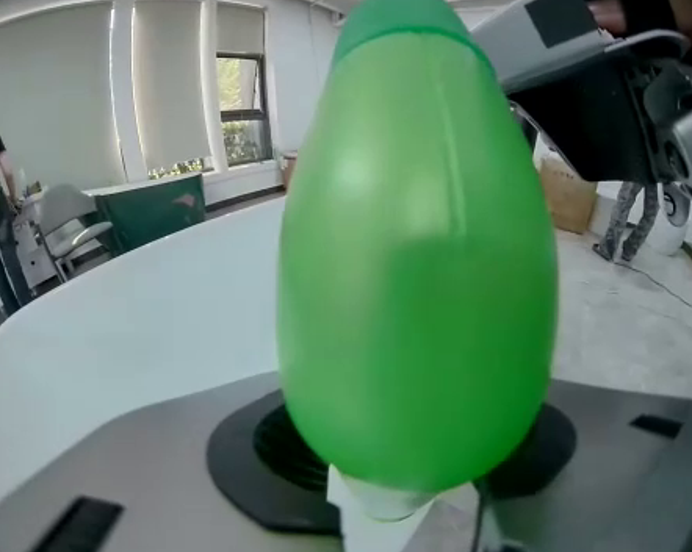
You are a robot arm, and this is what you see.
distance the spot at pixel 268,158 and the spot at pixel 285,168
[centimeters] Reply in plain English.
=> The distance of the spot at pixel 268,158 from the spot at pixel 285,168 is about 49.6 centimeters.
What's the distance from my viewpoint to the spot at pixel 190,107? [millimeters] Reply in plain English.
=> The spot at pixel 190,107 sits 2078 millimeters from the camera.
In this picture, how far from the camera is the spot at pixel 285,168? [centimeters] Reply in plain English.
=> Relative to the camera, the spot at pixel 285,168 sits at a depth of 287.0 centimeters.
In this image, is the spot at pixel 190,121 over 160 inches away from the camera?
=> No.
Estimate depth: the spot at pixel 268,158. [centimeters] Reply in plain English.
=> The camera is separated from the spot at pixel 268,158 by 311.5 centimeters.
